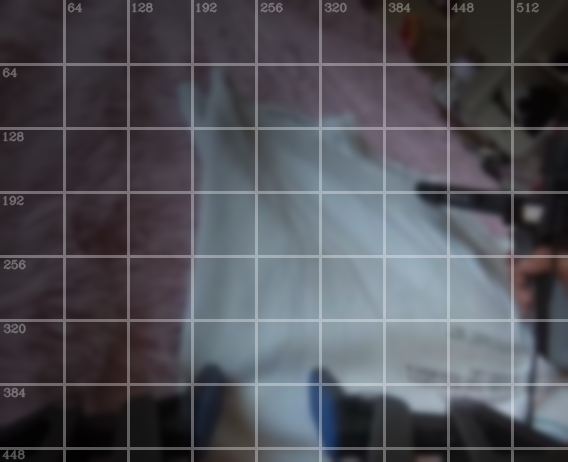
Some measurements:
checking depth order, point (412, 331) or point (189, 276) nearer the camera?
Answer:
Point (189, 276).
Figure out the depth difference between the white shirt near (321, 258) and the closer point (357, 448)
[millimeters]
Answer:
Around 131mm.
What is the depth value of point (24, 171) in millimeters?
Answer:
Around 152mm.
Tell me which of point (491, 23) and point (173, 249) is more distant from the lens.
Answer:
Point (491, 23).
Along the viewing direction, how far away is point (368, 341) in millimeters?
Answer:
Around 201mm.
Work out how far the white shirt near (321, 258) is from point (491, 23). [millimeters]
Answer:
Around 2727mm.
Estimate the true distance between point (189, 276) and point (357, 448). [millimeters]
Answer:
Around 100mm.
